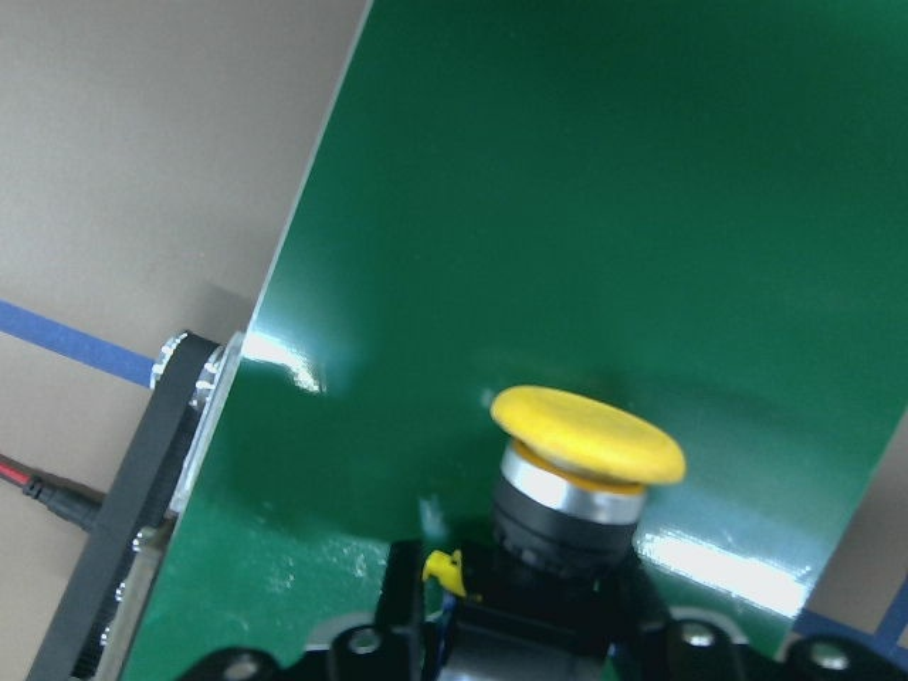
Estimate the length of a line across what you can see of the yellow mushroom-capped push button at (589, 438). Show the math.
Real span ~ 3.9 cm
Edges: (493, 407), (684, 470)
Apparent span = sqrt((684 - 493)**2 + (470 - 407)**2) = 201 px
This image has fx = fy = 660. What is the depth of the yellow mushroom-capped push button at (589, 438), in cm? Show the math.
Depth = focal length * real span / apparent span = 660 * 3.9 / 201 = 12.8 cm
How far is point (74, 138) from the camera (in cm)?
21.3
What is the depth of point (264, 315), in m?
0.15
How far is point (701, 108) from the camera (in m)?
0.14
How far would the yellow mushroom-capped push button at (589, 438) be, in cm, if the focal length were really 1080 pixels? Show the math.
Depth = focal length * real span / apparent span = 1080 * 3.9 / 201 = 21.0 cm
